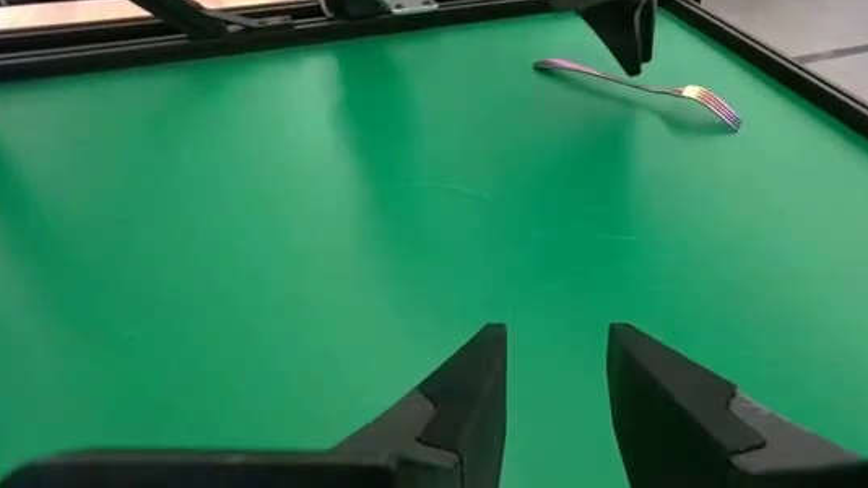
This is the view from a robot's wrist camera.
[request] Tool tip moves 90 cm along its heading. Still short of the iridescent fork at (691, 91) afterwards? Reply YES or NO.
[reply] NO
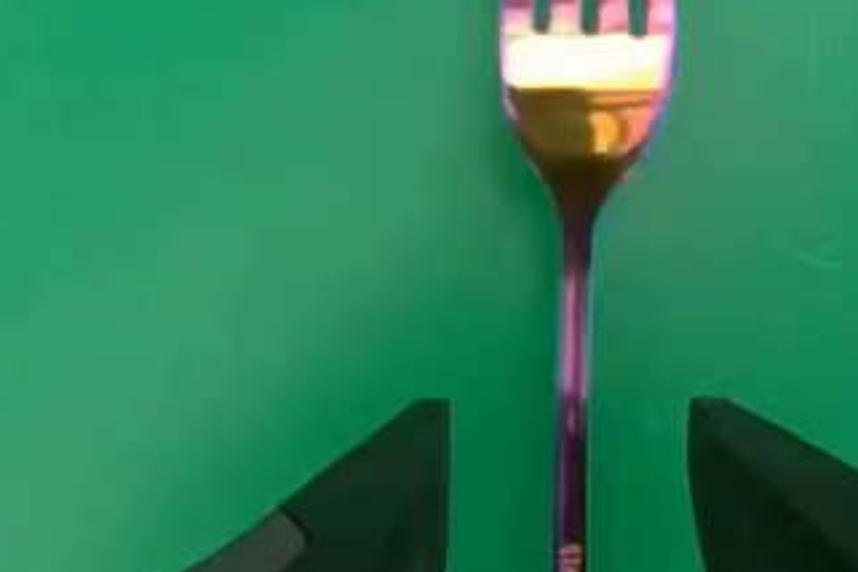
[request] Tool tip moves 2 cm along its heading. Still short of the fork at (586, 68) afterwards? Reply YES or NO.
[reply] YES
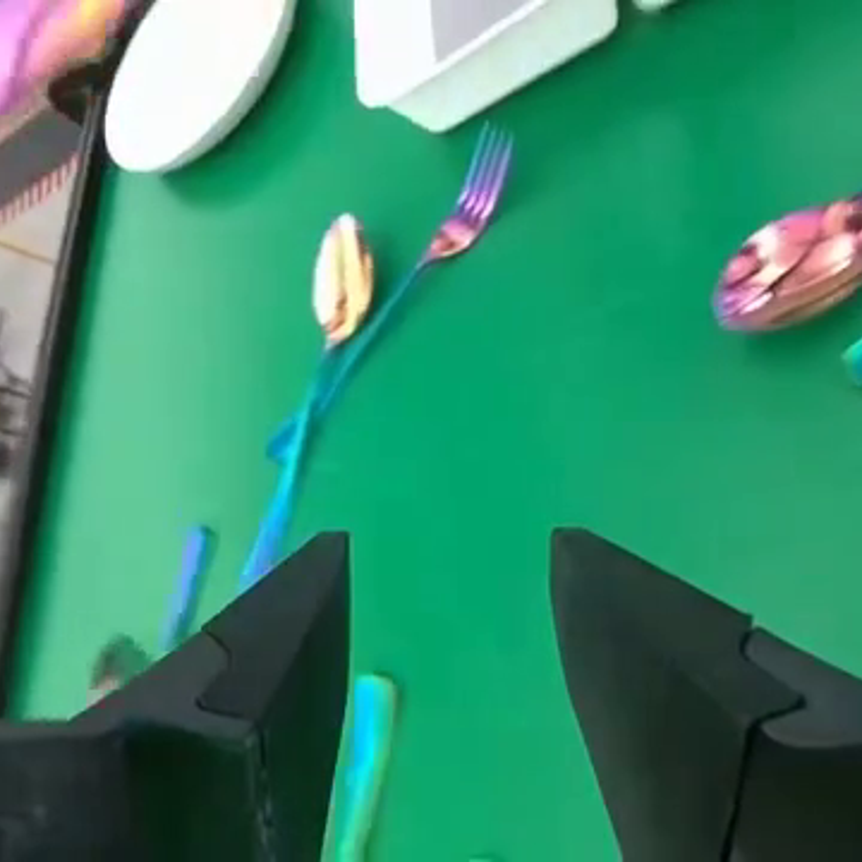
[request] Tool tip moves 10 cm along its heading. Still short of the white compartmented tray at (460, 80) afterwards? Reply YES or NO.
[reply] YES
